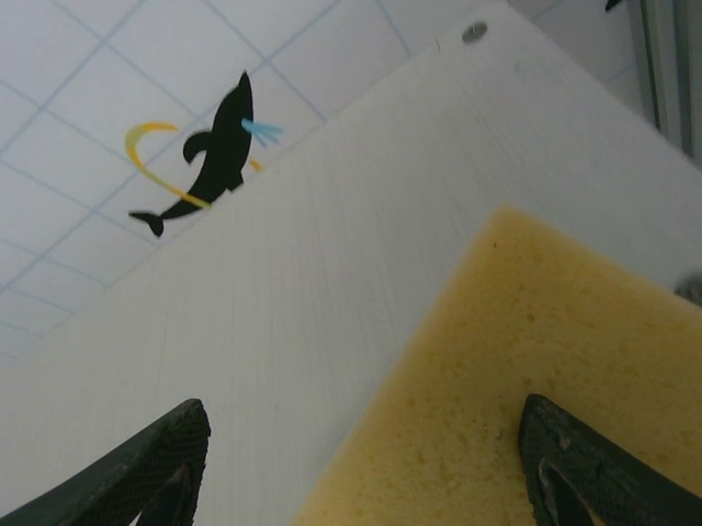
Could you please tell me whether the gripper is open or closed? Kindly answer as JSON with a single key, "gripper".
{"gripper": "open"}
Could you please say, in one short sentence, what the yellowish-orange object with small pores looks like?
It looks like a sponge.
What is the distance between the camera and point (677, 293)? Don't use digits.
ten centimetres
Camera distance of the spot @ (274, 307)? Don't use digits.
nineteen centimetres
Camera-to-point (342, 203) range? Don't use digits.
twenty centimetres
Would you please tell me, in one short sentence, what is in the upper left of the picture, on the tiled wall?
It is a black dolphin-shaped decoration with yellow and blue details.
